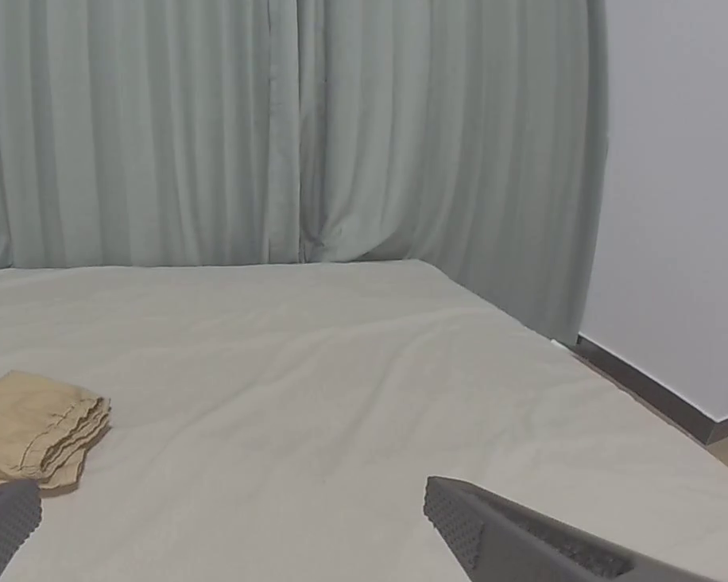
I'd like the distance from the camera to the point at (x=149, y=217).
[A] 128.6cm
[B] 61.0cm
[A] 128.6cm
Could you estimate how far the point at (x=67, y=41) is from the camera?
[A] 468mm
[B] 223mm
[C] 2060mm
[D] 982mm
[D] 982mm
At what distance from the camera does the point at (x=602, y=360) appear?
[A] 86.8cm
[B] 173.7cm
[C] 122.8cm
[B] 173.7cm
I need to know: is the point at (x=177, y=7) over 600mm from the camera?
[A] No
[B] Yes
[B] Yes
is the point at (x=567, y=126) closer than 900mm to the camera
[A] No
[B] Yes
[A] No
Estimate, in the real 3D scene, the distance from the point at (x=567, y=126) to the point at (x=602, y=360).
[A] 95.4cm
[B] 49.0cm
[A] 95.4cm
